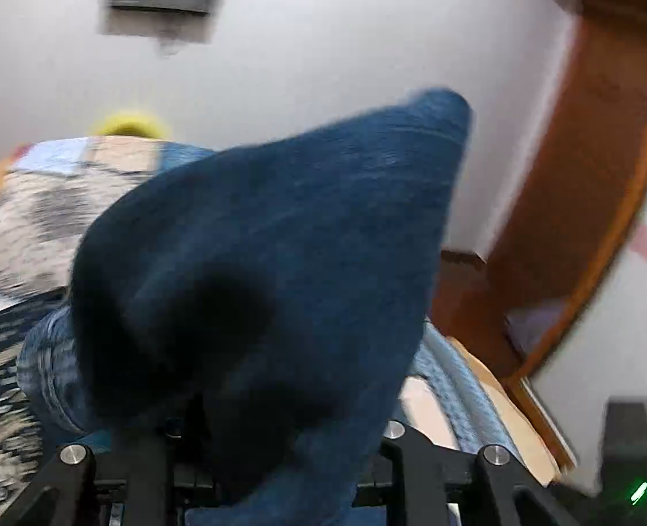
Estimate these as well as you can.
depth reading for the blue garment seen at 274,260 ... 0.06 meters
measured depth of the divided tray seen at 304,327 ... divided tray not found
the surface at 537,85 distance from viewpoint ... 1.64 meters
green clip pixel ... green clip not found
